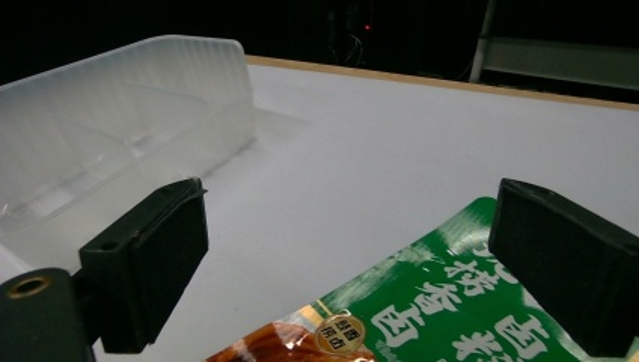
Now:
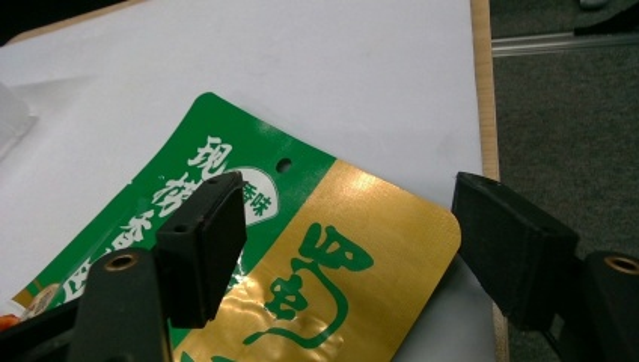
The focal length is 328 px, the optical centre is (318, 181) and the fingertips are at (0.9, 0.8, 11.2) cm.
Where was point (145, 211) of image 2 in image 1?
[444, 283]
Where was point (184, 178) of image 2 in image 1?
[473, 265]
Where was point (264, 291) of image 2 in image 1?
out of view
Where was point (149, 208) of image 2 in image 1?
[449, 282]
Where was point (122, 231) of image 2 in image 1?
[421, 293]
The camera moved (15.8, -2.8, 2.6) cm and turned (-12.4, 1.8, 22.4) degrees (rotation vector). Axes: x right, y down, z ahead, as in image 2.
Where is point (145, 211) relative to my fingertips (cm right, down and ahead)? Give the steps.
In image 1: (444, 283)
Lens distortion: small
With the camera's turn undone = (444, 283) rotated by (12.4, -1.8, -22.4) degrees = (444, 159)
Shift in x = 444 − 145 = 299 px
Pixels from centre = 444 − 318 = 126 px
Depth = (focal length × move right − pixels from centre × move ahead) / shift = (328 × 15.8 − 126 × 2.6) / 299 = (5182.4 − 327.6) / 299 = 4854.8 / 299 = 16.2 cm
Right of the camera = (x − centre x) × depth / focal length = (145 − 318) × 16.2 / 328 = -8.5 cm
Down from the camera = (y − centre y) × depth / focal length = (211 − 181) × 16.2 / 328 = 1.5 cm
From the fingertips = (right, down, depth) − fingertips = (-8.5, 1.5, 16.2) − (0.9, 0.8, 11.2) = (-9.4, 0.7, 5.0) cm
If I closed now, would that point be between the fingertips? no
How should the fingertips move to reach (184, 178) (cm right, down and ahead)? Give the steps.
In image 1: (473, 265)
Lens distortion: small
With the camera's turn undone = (473, 265) rotated by (12.4, -1.8, -22.4) degrees = (465, 132)
Shift in x = 465 − 184 = 281 px
Pixels from centre = 465 − 318 = 147 px
Depth = (focal length × move right − pixels from centre × move ahead) / shift = (328 × 15.8 − 147 × 2.6) / 281 = (5182.4 − 382.2) / 281 = 4800.2 / 281 = 17.1 cm
Right of the camera = (x − centre x) × depth / focal length = (184 − 318) × 17.1 / 328 = -7.0 cm
Down from the camera = (y − centre y) × depth / focal length = (178 − 181) × 17.1 / 328 = -0.2 cm
From the fingertips = (right, down, depth) − fingertips = (-7.0, -0.2, 17.1) − (0.9, 0.8, 11.2) = (-7.9, -1.0, 5.9) cm
If I closed now, would that point be between the fingertips? no
